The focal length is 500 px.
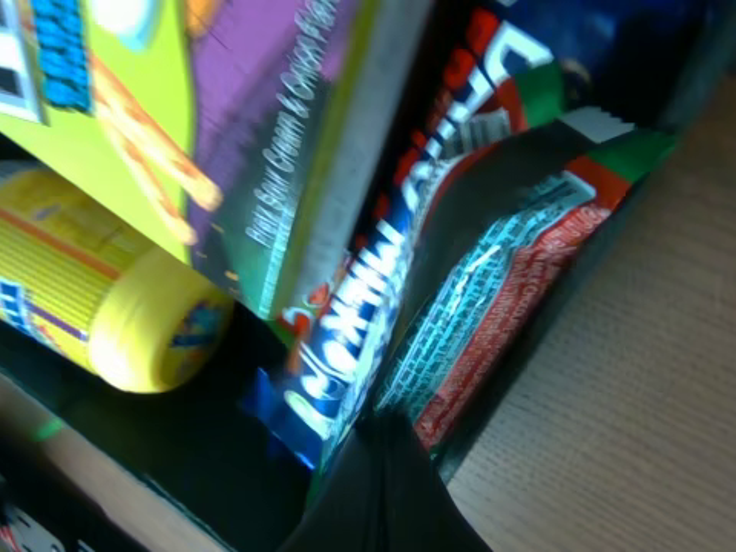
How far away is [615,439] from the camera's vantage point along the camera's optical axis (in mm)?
165

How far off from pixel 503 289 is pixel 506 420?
0.117m

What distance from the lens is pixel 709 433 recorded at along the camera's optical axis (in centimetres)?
14.9

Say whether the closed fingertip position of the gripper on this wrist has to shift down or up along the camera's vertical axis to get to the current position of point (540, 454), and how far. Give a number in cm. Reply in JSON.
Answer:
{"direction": "down", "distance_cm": 3.1}

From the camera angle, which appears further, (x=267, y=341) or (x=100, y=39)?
(x=267, y=341)

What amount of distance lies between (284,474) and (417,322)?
109 millimetres

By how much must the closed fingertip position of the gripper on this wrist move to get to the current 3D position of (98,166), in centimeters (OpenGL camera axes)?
(-5.4, 5.6, -0.2)

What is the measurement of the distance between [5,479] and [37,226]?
33.7 centimetres

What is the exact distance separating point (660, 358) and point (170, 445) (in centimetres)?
15.8

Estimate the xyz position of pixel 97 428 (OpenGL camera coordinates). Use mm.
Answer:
(-90, -51, -166)

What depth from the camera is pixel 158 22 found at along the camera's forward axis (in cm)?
7.6

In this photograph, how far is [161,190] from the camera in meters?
0.090

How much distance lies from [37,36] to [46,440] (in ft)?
1.242

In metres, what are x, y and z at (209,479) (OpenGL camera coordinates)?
(-0.051, -0.065, -0.160)

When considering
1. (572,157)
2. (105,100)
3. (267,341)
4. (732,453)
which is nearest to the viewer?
(572,157)

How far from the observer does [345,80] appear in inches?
2.77

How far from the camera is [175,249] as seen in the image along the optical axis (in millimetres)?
95

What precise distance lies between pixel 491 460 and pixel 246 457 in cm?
9.2

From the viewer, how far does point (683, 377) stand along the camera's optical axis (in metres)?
0.147

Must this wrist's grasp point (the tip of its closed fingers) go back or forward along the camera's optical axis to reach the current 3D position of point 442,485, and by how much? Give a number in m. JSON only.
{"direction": "back", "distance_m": 0.028}

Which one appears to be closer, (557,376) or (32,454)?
(557,376)

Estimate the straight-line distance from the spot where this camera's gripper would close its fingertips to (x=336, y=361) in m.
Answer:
0.025

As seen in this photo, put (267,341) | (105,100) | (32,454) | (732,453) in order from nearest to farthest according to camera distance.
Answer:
(105,100) < (732,453) < (267,341) < (32,454)

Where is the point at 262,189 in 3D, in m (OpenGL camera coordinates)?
(-0.017, 0.014, -0.080)

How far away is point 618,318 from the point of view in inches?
5.88

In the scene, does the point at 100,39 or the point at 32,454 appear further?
the point at 32,454

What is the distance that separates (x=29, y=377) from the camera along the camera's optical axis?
0.174 metres
